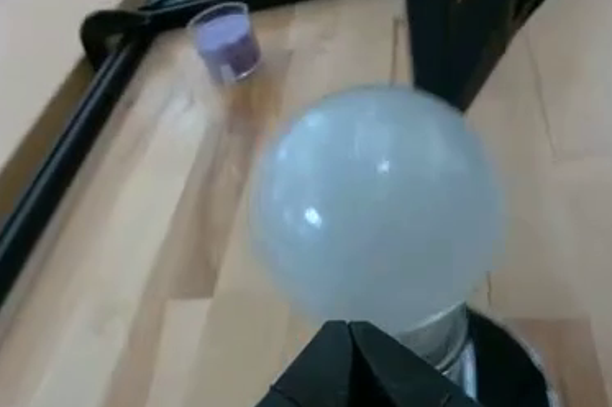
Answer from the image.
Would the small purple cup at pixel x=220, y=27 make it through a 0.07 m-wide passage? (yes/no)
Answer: Yes.
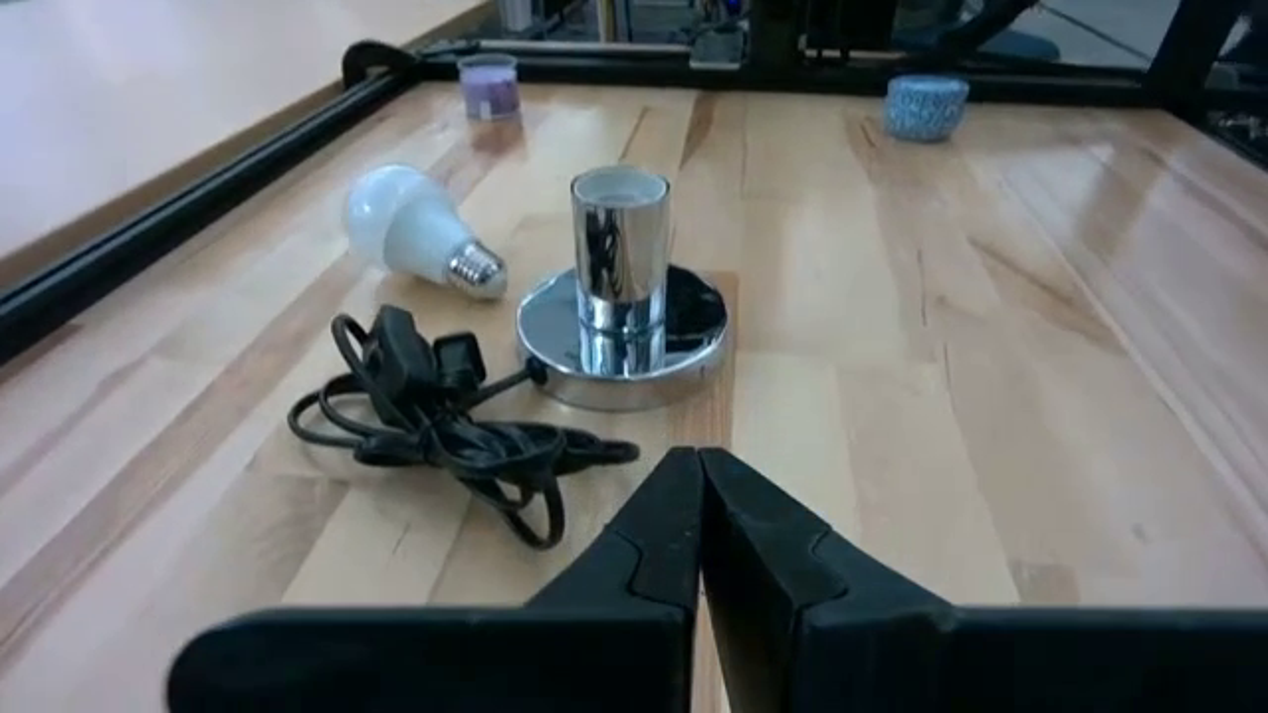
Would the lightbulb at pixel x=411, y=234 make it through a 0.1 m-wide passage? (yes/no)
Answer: Yes.
